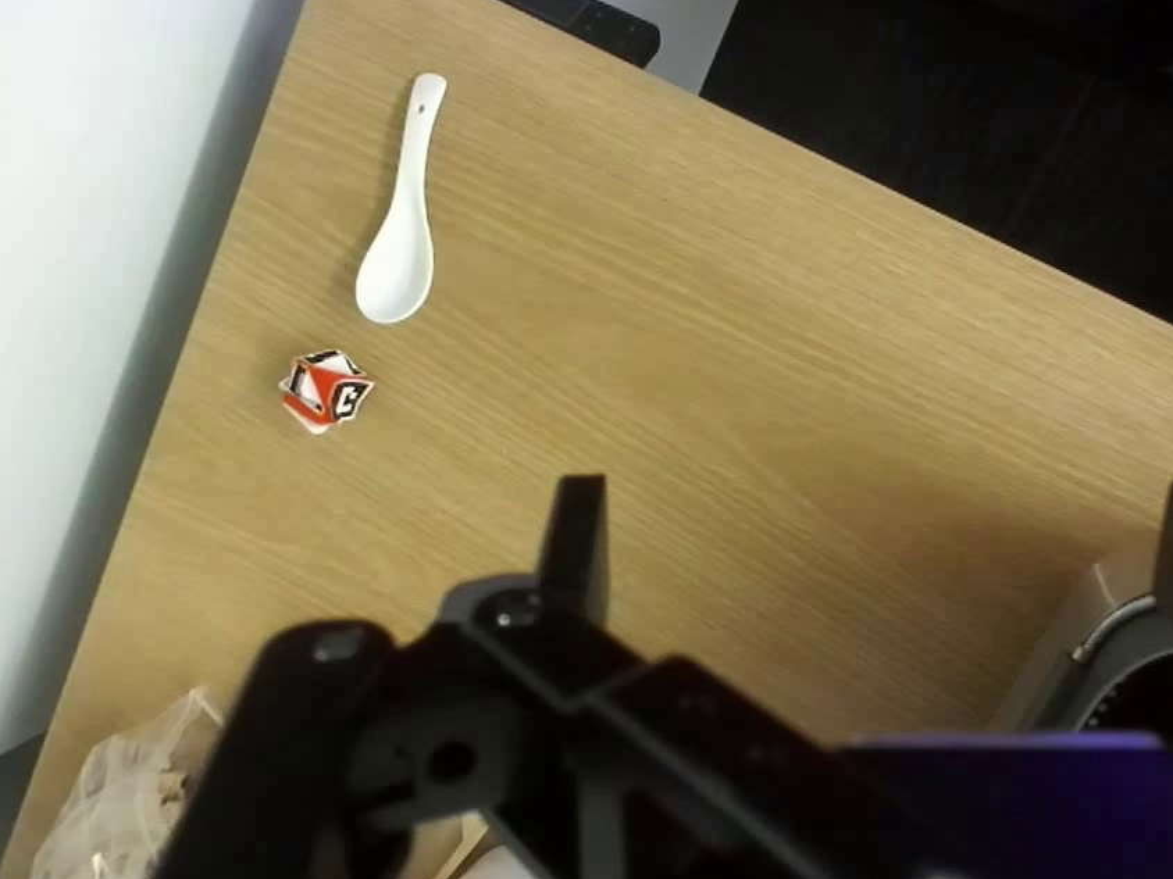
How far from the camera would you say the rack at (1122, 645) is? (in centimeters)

Estimated at 37.2 centimeters.

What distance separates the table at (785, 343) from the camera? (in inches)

The table at (785, 343) sits about 21.1 inches away.

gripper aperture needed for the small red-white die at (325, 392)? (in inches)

Close to 1.7 inches.

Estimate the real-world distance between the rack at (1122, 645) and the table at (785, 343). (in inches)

Approximately 9.0 inches.

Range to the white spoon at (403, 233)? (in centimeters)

It's 57.0 centimeters away.

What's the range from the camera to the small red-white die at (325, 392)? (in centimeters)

I'd estimate 58.3 centimeters.

